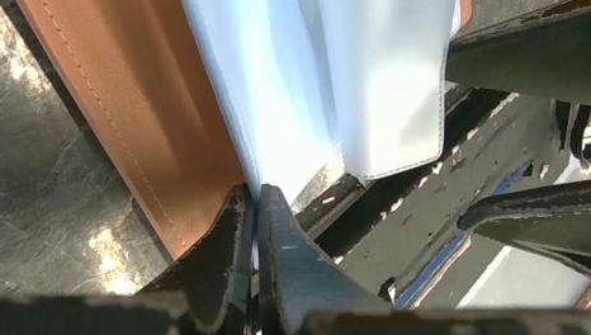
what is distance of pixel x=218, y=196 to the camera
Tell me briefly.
The range from the camera to pixel x=218, y=196 is 153 millimeters.
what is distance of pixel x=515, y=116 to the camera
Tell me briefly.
The range from the camera to pixel x=515, y=116 is 317 millimeters.
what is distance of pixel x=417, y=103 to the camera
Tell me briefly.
The range from the camera to pixel x=417, y=103 is 157 millimeters.
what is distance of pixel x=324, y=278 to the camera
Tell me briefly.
The range from the camera to pixel x=324, y=278 is 86 millimeters.
